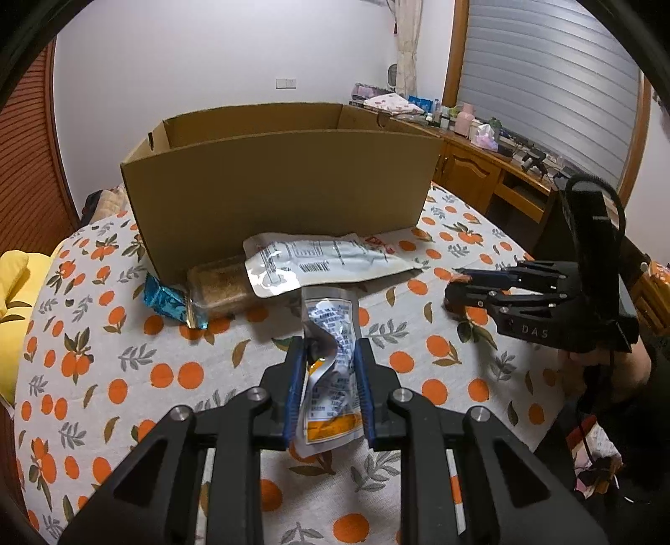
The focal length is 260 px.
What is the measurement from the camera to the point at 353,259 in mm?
219

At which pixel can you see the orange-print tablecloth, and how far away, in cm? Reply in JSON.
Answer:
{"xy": [126, 377], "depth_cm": 13.5}

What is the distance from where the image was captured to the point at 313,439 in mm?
94

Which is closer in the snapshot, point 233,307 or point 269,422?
point 269,422

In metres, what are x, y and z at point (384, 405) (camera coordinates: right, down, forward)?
(0.017, 0.041, 0.075)

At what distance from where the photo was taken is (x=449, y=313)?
0.22m

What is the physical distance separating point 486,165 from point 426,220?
3.730 feet

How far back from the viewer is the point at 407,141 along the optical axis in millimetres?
218

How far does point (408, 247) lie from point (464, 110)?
1.67m

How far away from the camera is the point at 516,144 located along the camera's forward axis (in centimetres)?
114.9

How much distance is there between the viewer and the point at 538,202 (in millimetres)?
932

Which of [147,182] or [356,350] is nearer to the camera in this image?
[356,350]

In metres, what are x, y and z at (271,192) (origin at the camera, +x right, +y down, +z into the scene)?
(-0.049, -0.069, 0.194)

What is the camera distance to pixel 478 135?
1147 millimetres

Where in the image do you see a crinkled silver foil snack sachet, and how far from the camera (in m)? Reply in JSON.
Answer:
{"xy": [331, 369], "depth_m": 0.109}

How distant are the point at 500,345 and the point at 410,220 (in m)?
0.18

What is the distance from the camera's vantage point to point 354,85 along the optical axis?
1.83 metres

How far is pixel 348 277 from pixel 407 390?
13.6 cm

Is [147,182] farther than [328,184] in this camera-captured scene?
No
